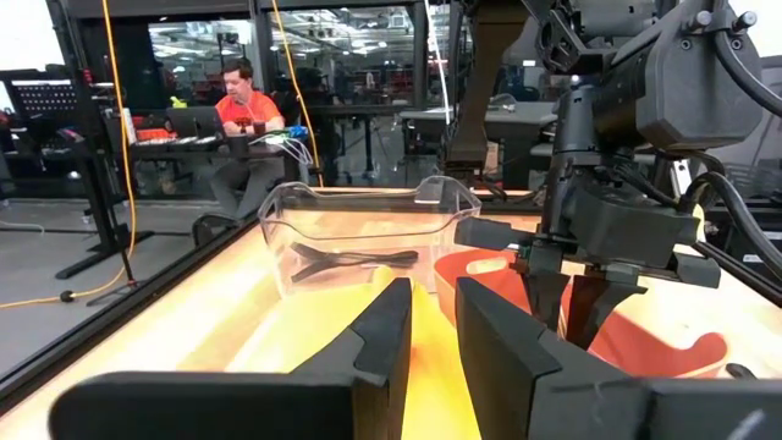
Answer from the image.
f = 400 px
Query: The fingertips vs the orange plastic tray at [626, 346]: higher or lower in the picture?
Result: The fingertips are higher in the picture.
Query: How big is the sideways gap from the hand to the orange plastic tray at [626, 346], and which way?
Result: Estimate: 0.183 m right.
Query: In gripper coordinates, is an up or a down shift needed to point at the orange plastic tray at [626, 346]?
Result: Shift down.
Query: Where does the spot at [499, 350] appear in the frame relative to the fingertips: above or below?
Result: In the frame, the spot at [499, 350] is below the fingertips.
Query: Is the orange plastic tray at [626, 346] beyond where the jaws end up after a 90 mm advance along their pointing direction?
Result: Yes
